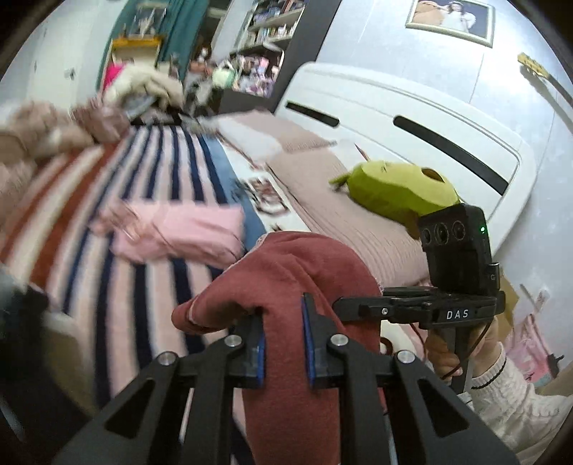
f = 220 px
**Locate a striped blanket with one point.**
[150, 172]

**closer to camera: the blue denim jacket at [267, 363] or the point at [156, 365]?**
not in this picture

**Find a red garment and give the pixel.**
[286, 286]

